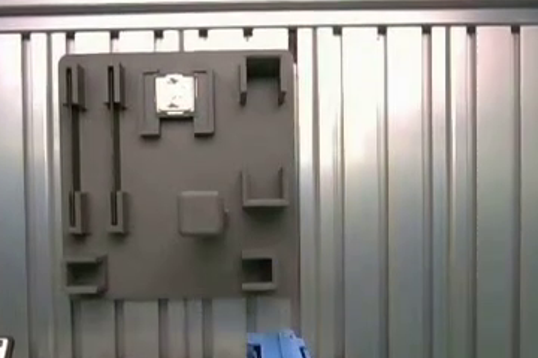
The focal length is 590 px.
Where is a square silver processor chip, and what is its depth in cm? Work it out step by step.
Position in the image: (174, 88)
Opposite edges: (175, 75), (175, 115)
Span in the image = 115 - 75 = 40 px
True span ~ 3.4 cm
Depth = focal length * true span / span in the image = 590 * 3.4 / 40 = 50.1 cm
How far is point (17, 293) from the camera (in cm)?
53.5
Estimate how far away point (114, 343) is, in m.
0.534
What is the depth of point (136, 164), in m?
0.521
